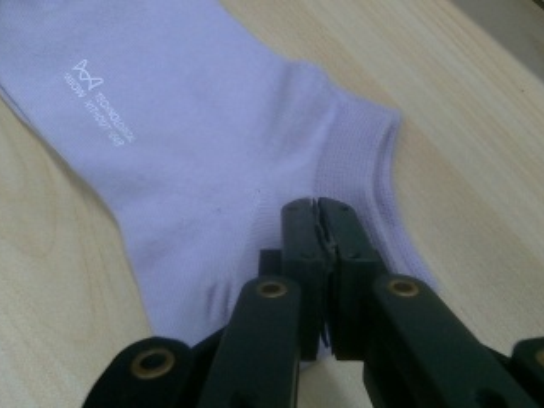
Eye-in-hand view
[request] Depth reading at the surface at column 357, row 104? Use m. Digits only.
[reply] 0.119
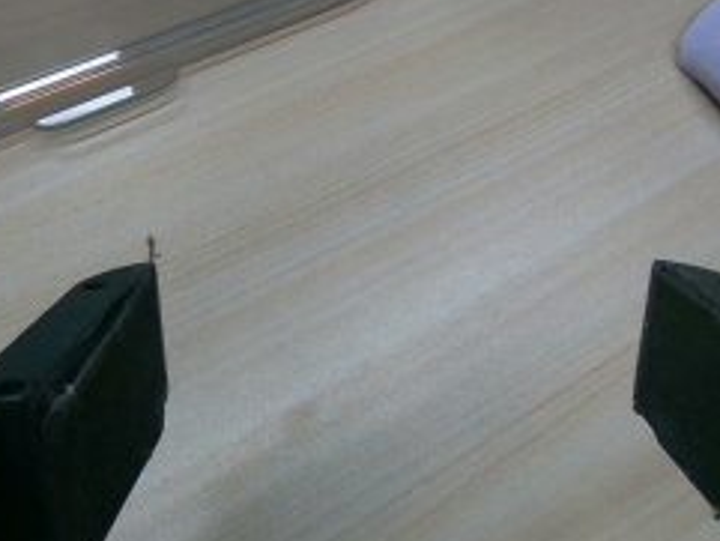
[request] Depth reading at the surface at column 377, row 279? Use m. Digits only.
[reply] 0.154
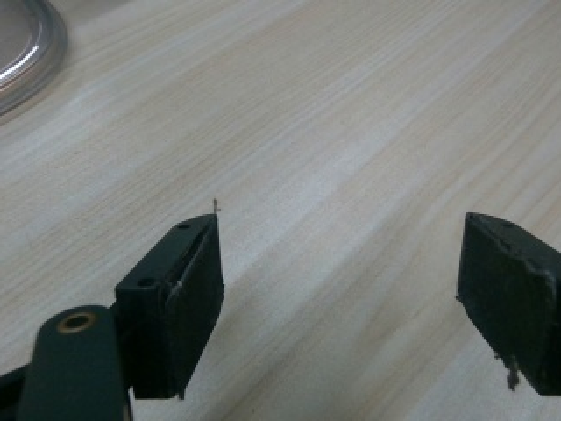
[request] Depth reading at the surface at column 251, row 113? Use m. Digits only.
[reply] 0.153
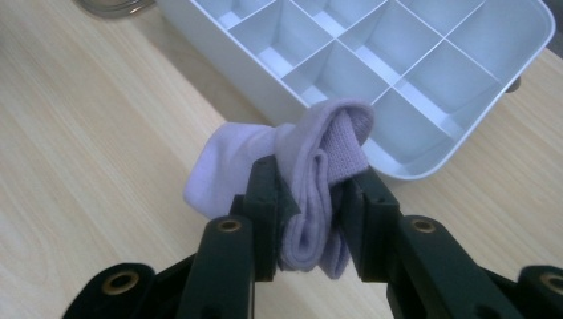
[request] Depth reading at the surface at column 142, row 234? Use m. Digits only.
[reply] 0.230
